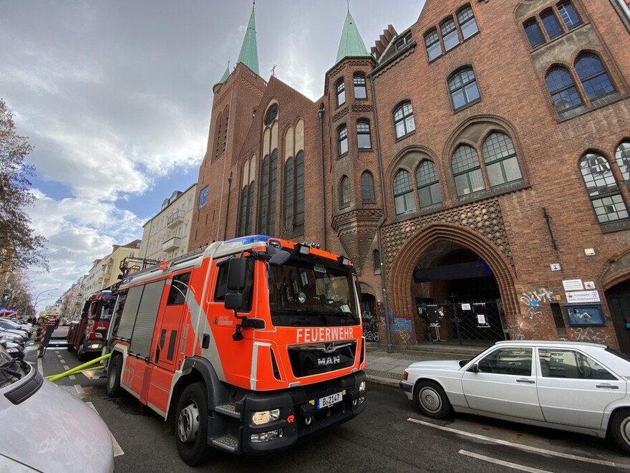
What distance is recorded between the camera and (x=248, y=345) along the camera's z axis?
3.17m

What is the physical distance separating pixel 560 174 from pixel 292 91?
19.9 meters

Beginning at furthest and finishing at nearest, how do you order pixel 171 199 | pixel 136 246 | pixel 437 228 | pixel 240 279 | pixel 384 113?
pixel 136 246 → pixel 171 199 → pixel 384 113 → pixel 437 228 → pixel 240 279

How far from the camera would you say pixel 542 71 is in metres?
10.3

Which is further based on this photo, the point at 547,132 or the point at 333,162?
the point at 333,162

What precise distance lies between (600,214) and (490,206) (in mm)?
3003

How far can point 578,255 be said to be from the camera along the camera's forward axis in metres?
8.46

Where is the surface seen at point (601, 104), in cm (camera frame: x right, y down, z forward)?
(963, -445, 888)

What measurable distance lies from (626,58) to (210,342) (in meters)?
14.8

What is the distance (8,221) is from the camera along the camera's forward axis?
56.2 ft

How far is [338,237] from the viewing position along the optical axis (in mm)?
15094

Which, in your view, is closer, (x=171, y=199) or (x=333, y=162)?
(x=333, y=162)

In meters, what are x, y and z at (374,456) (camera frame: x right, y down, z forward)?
(0.82, 3.01, 3.60)

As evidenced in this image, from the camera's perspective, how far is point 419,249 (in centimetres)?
1230

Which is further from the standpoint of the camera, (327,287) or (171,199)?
(171,199)

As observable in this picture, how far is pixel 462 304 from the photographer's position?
1124 cm

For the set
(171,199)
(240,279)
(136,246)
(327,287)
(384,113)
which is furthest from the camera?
(136,246)

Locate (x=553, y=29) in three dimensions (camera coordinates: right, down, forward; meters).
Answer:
(9.60, -8.30, 10.59)

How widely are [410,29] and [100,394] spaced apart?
21.4 metres

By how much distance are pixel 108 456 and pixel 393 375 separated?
755 centimetres

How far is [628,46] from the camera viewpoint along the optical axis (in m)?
8.73

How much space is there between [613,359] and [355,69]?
17422mm

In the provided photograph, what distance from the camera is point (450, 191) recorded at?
1170 cm
